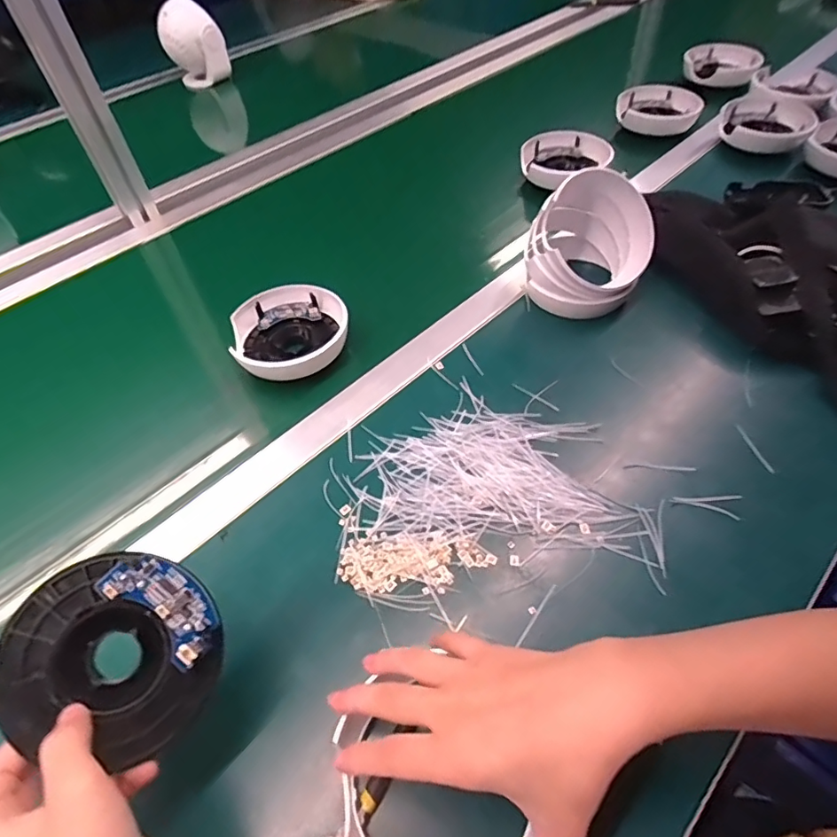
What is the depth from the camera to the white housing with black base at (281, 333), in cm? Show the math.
Edge pixels: (232, 331), (348, 331)
Real size across the line of sight ≈ 11.4 cm
Size in pixels = 348 - 232 = 116 px
Focal length ≈ 520 px
Distance from the camera = focal length · real size / size in pixels = 520 · 11.4 / 116 = 51.1 cm
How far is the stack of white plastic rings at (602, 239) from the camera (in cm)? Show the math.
Edge pixels: (586, 169), (586, 319)
Real size across the line of sight ≈ 15.1 cm
Size in pixels = 319 - 169 = 150 px
Distance from the camera = focal length · real size / size in pixels = 520 · 15.1 / 150 = 52.3 cm
